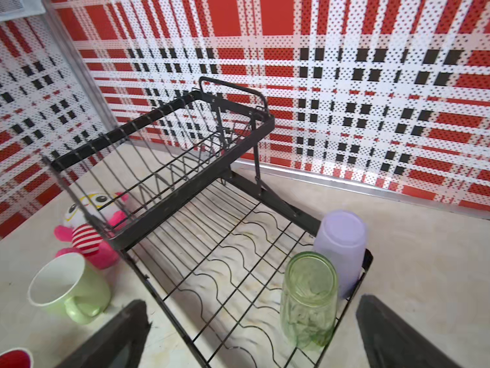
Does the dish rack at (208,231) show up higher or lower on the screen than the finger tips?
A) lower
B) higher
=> B
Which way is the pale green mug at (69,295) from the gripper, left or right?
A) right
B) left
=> B
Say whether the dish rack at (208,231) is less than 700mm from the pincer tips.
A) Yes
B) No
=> A
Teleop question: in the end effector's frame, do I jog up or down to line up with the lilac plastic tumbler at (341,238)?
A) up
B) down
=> B
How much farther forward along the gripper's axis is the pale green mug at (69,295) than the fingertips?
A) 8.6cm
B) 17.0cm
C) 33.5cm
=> B
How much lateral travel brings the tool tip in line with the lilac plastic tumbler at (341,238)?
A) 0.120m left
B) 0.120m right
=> B
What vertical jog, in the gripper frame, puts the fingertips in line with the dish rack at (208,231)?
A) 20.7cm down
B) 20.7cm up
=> A
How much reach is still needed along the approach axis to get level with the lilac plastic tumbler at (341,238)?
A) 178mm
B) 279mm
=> A
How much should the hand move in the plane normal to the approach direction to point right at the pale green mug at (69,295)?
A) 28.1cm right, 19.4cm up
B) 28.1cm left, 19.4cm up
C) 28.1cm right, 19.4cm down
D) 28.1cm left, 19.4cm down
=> D
